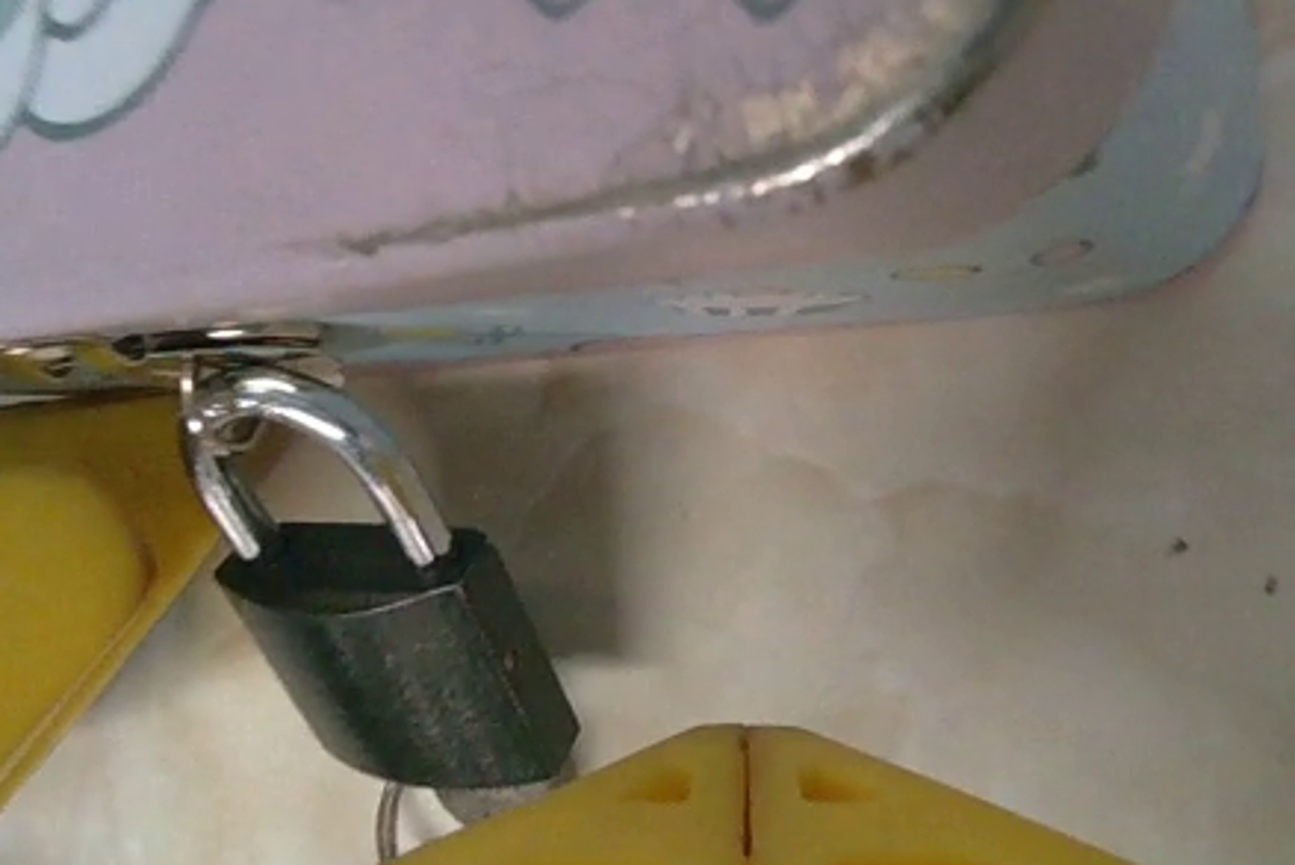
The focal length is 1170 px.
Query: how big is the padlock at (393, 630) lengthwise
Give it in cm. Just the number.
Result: 4.9
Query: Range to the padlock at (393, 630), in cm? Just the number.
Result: 11.0
